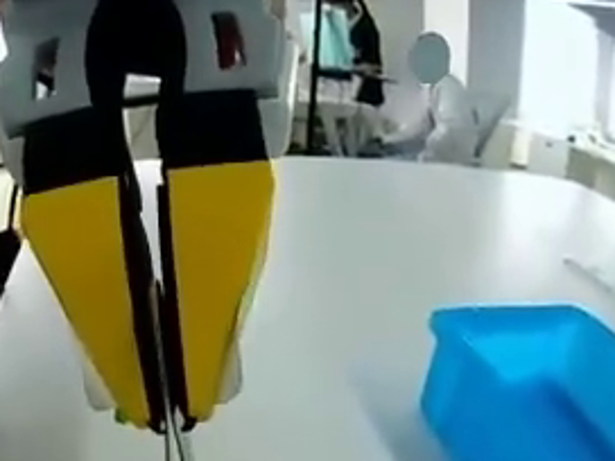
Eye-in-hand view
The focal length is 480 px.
Query: What's the as-the-crow-flies distance from the spot at pixel column 448, row 251 to the spot at pixel column 313, row 220?
(A) 26.9 centimetres
(B) 14.5 centimetres
Result: B
Query: Is the spot at pixel column 426, row 150 set back farther from the camera than the spot at pixel column 313, row 220?
(A) Yes
(B) No
Result: A
Query: Say the depth of the spot at pixel column 464, row 190.
(A) 345.6 centimetres
(B) 208.4 centimetres
(C) 125.7 centimetres
(D) 75.8 centimetres
Result: D
